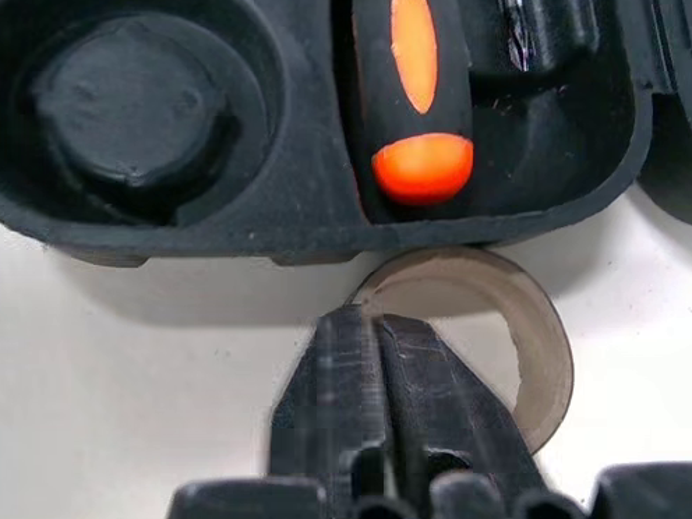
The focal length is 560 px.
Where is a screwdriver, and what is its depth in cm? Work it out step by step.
Position in the image: (409, 34)
Edge pixels: (362, 97), (469, 86)
Size in the image = √((469 − 362)² + (97 − 86)²) = 108 px
Real size ≈ 2.5 cm
Depth = focal length × real size ÷ size in the image = 560 × 2.5 ÷ 108 = 13.0 cm
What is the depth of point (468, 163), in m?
0.127
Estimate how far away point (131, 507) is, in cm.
11.8
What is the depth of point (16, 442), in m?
0.117
